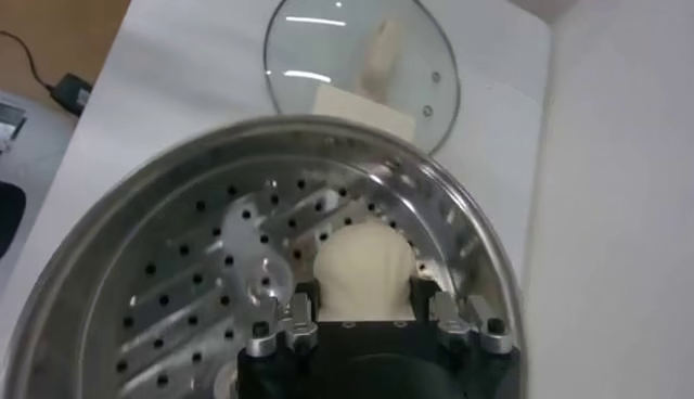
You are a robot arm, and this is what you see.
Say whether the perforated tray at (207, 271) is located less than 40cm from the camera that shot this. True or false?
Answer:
true
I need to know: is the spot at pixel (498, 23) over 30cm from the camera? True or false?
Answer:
true
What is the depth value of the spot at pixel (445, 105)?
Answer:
Around 51.7cm.
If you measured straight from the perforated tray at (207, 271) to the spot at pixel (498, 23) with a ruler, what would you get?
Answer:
It comes to 57.8cm.
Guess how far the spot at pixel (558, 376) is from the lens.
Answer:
About 43.7cm.
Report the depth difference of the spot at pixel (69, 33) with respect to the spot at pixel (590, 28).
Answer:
The gap is 48.5cm.
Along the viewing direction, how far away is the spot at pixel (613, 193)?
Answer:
44.7cm or so.
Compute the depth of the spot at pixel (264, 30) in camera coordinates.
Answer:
45.9cm from the camera.
